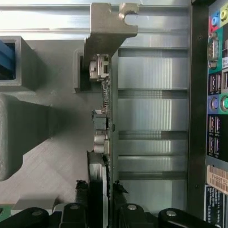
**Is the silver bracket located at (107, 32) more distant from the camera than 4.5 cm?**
Yes.

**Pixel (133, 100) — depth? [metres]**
About 0.220 m.

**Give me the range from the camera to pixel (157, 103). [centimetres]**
About 22.2 cm.

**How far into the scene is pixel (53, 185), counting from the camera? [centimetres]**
About 20.7 cm.

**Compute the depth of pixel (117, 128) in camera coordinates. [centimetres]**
About 21.5 cm.

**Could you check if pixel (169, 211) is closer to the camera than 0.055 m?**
No.

